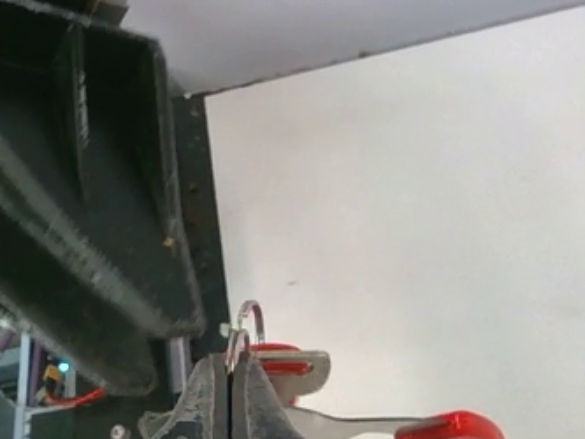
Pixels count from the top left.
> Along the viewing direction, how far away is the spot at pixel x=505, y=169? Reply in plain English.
Depth: 0.607 m.
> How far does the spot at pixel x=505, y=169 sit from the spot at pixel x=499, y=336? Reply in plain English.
It comes to 0.150 m.
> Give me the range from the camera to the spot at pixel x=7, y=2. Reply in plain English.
The camera is 0.172 m from the spot at pixel x=7, y=2.
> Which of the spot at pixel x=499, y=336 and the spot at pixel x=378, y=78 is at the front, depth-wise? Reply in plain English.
The spot at pixel x=499, y=336 sits closer.
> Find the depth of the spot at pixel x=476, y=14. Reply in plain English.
Maybe 0.775 m.
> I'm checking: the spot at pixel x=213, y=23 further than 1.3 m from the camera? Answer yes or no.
no
